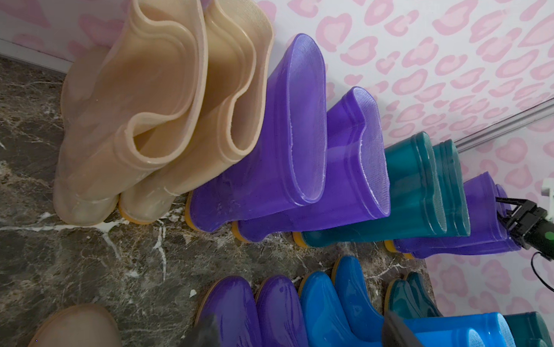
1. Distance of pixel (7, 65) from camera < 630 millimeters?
yes
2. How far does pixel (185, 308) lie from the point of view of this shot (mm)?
364 millimeters
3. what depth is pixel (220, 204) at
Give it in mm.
317 millimeters
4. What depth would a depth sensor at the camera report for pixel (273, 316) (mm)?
380 millimeters
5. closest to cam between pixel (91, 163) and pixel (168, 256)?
pixel (91, 163)
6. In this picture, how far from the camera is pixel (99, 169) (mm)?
165 millimeters
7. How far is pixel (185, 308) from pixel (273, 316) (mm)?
126 millimeters
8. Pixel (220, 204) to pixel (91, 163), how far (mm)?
161 millimeters
